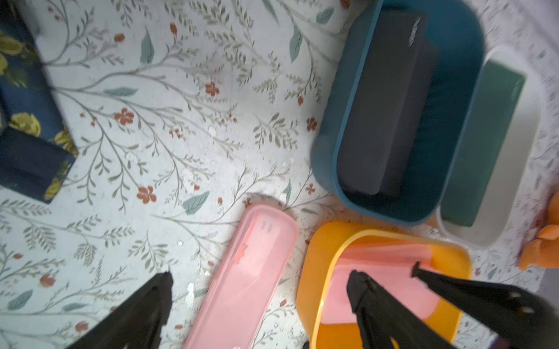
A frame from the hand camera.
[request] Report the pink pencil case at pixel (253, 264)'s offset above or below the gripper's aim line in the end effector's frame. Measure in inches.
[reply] down by 4.2 inches
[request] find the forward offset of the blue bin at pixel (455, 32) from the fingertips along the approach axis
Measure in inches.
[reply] 8.5 inches
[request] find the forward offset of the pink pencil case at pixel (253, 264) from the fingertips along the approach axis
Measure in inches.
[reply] 3.8 inches
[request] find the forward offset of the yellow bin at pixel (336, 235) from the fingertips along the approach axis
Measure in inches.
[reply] 4.3 inches
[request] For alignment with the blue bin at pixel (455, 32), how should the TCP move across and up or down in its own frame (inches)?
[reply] right by 8.9 inches, up by 4.9 inches
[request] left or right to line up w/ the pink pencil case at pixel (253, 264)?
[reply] left
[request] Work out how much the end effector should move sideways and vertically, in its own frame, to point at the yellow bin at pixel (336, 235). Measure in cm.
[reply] right by 8.2 centimetres, down by 7.5 centimetres
